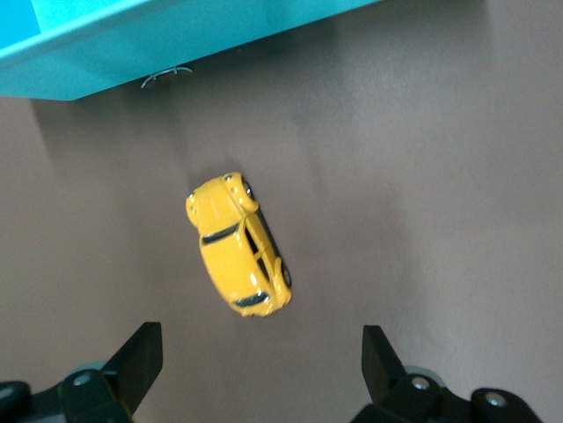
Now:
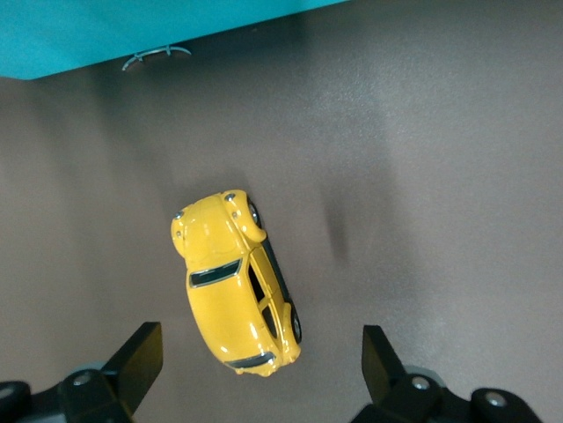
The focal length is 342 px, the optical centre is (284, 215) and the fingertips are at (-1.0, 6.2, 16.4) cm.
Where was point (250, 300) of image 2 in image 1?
[247, 252]
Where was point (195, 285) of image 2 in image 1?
[206, 244]
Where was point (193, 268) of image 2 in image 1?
[204, 233]
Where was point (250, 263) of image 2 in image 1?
[246, 225]
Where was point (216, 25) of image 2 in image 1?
[212, 48]
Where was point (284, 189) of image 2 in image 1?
[270, 169]
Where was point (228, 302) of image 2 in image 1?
[230, 255]
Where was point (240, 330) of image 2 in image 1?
[240, 275]
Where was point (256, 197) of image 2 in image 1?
[249, 177]
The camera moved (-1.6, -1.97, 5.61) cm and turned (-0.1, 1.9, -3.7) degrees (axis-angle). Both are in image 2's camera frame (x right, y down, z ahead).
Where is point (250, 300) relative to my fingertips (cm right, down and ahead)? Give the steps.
Same point in image 1: (247, 252)
Lens distortion: small
With the camera's turn undone = (247, 252) rotated by (0.1, -1.9, 3.7) degrees = (233, 249)
Shift in y = 249 - 300 = -51 px
Pixels from centre = 249 - 215 = 34 px
Depth = (focal length * move down - pixels from centre * move ahead) / shift = (342 * (-1.97) - 34 * 5.61) / (-51) = (-673.74 - 190.74) / (-51) = -864.48 / (-51) = 17.0 cm
Right of the camera = (x - centre x) * depth / focal length = (250 - 284) * 17.0 / 342 = -1.7 cm
Down from the camera = (y - centre y) * depth / focal length = (300 - 215) * 17.0 / 342 = 4.2 cm
Offset = (right, down, depth) - fingertips = (-1.7, 4.2, 17.0) - (-1.0, 6.2, 16.4) = (-0.7, -2.0, 0.6) cm
Between the fingers? no
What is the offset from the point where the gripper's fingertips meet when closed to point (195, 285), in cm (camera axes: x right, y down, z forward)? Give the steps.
Same point in image 1: (206, 244)
Lens distortion: small
With the camera's turn undone = (206, 244) rotated by (0.1, -1.9, 3.7) degrees = (192, 238)
Shift in y = 238 - 285 = -47 px
Pixels from centre = 238 - 215 = 23 px
Depth = (focal length * move down - pixels from centre * move ahead) / shift = (342 * (-1.97) - 23 * 5.61) / (-47) = (-673.74 - 129.03) / (-47) = -802.77 / (-47) = 17.1 cm
Right of the camera = (x - centre x) * depth / focal length = (195 - 284) * 17.1 / 342 = -4.5 cm
Down from the camera = (y - centre y) * depth / focal length = (285 - 215) * 17.1 / 342 = 3.5 cm
Offset = (right, down, depth) - fingertips = (-4.5, 3.5, 17.1) - (-1.0, 6.2, 16.4) = (-3.5, -2.7, 0.7) cm
Between the fingers? no
